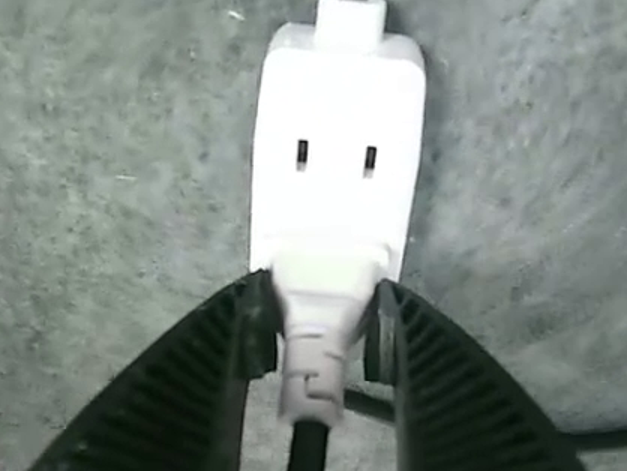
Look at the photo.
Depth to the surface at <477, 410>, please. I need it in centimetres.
Approx. 9.5 centimetres.
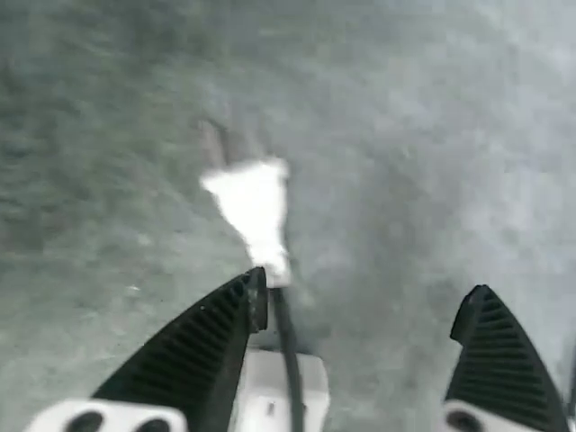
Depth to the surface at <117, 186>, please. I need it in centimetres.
Approx. 12.8 centimetres.
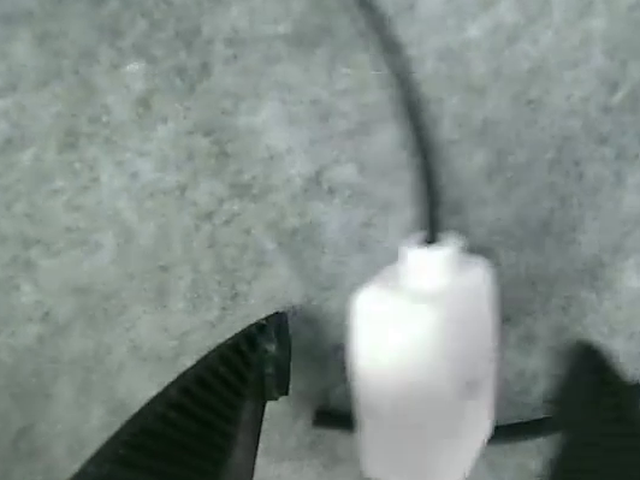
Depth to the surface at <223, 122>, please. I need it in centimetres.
Approx. 11.1 centimetres.
